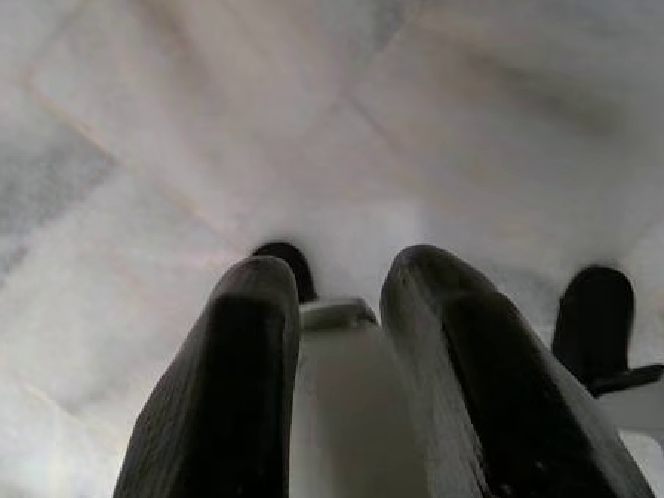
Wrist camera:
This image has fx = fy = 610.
How much distance separates the camera from the spot at pixel (636,217) in centimeters? Reply in plain English. Answer: Maybe 64.3 cm.
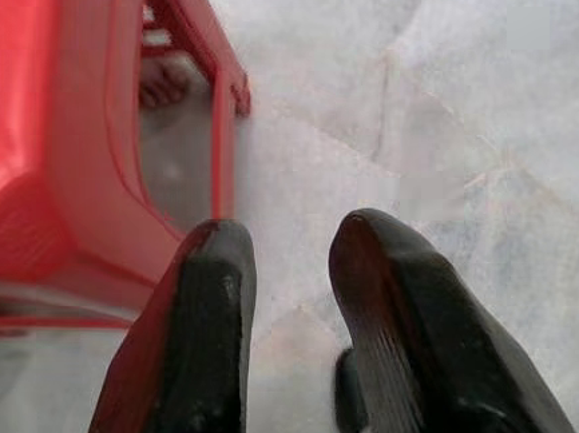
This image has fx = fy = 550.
How much distance separates the camera from the spot at pixel (344,173) in centimeters? Reply in plain English. Answer: Maybe 70.7 cm.
